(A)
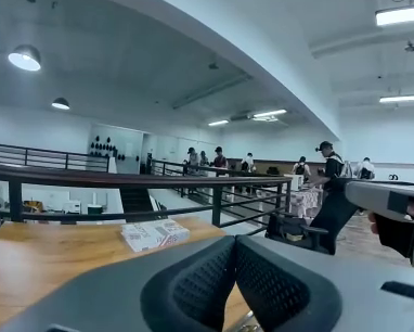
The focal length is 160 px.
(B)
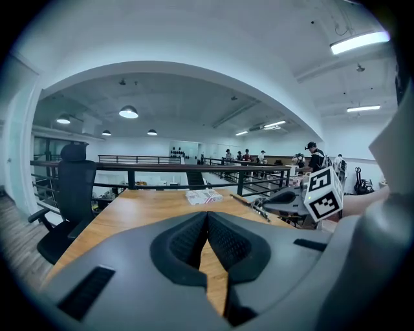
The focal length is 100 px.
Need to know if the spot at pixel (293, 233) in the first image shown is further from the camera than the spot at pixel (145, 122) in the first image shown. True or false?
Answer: false
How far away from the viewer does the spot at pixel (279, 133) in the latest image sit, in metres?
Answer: 5.22
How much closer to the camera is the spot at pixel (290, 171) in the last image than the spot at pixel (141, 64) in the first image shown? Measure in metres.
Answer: 2.63
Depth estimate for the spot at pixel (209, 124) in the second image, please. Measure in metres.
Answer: 6.86
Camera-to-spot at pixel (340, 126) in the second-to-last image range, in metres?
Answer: 4.79
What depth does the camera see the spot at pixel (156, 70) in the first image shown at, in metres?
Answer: 4.76
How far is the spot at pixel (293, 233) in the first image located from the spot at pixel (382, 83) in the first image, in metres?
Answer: 5.33
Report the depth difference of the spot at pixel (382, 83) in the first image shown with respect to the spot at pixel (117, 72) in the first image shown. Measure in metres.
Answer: -2.11
